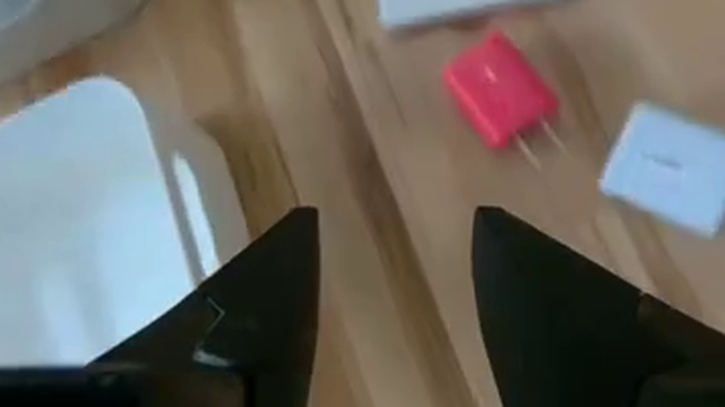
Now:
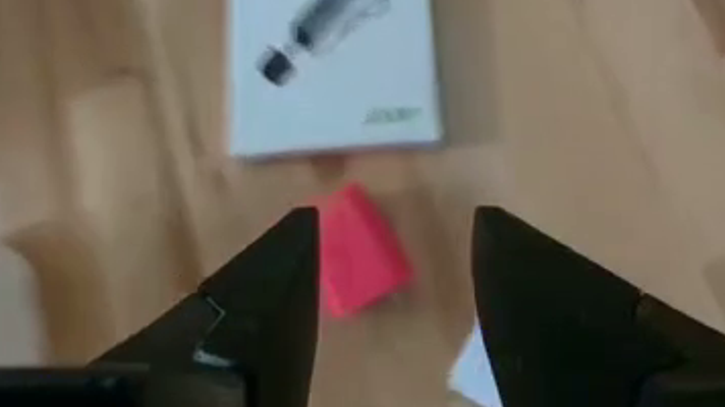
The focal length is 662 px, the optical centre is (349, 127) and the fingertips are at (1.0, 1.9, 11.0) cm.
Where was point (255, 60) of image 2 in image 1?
out of view
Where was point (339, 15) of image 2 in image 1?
out of view
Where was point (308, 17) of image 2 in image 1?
out of view
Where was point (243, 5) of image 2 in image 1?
out of view
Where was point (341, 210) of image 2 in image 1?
[486, 56]
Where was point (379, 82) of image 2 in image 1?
out of view
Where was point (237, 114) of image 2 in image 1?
out of view
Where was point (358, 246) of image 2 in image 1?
[509, 82]
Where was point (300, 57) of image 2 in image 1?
out of view
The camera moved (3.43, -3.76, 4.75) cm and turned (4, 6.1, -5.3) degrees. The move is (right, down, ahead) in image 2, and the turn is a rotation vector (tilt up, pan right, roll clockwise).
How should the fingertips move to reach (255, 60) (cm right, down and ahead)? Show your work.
Same point in image 1: out of view, so can't triangulate
Depth ≈ 27.3 cm
Right of the camera = (x - centre x) · depth / focal length = (255 - 349) · 27.3 / 662 = -3.9 cm
Down from the camera = (y - centre y) · depth / focal length = (60 - 127) · 27.3 / 662 = -2.8 cm
Offset = (right, down, depth) - fingertips = (-3.9, -2.8, 27.3) - (1.0, 1.9, 11.0) = (-4.9, -4.7, 16.3) cm
Would closing now pinch that exact spot? no
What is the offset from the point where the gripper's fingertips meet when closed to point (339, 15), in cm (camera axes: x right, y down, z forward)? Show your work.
Same point in image 1: out of view, so can't triangulate
Depth ≈ 27.2 cm
Right of the camera = (x - centre x) · depth / focal length = (339 - 349) · 27.2 / 662 = -0.4 cm
Down from the camera = (y - centre y) · depth / focal length = (15 - 127) · 27.2 / 662 = -4.6 cm
Offset = (right, down, depth) - fingertips = (-0.4, -4.6, 27.2) - (1.0, 1.9, 11.0) = (-1.4, -6.5, 16.2) cm
Would closing now pinch that exact spot? no
